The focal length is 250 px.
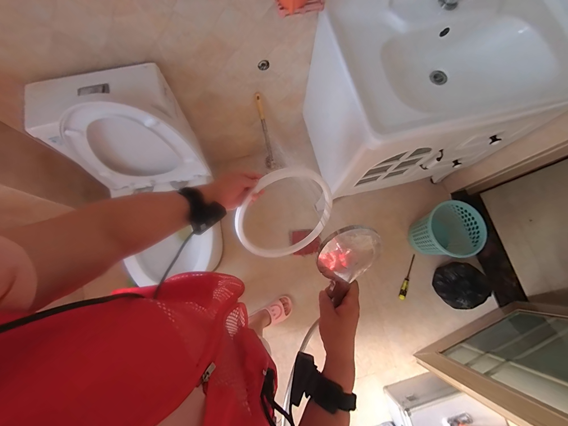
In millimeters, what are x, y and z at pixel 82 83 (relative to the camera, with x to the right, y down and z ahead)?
(-574, -368, 717)

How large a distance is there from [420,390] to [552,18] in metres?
1.517

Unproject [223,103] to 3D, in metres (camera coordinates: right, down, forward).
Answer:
(-0.251, -0.451, 1.038)

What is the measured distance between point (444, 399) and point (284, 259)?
0.939 meters

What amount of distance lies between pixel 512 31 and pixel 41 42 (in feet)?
4.491

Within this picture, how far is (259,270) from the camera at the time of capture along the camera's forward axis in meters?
1.402

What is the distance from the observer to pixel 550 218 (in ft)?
4.981

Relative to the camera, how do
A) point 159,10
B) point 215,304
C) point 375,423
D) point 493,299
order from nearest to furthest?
1. point 215,304
2. point 159,10
3. point 375,423
4. point 493,299

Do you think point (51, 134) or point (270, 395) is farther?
point (51, 134)

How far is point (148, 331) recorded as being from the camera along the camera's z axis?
0.857 feet

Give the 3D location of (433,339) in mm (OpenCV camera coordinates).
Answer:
(797, 673, 1334)

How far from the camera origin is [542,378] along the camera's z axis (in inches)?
33.55

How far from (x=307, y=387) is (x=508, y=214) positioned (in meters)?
1.971

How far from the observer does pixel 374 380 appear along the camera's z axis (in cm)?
130.6

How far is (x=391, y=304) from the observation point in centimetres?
137.1

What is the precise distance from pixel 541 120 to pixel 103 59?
4.904 feet

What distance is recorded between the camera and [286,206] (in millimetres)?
1409

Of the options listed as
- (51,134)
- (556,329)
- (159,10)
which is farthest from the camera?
(556,329)

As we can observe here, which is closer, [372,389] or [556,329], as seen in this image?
[556,329]

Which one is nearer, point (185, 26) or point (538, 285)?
point (185, 26)

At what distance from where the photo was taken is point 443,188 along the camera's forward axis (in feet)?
5.034

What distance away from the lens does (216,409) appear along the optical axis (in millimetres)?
248

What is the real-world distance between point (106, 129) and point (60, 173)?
521mm
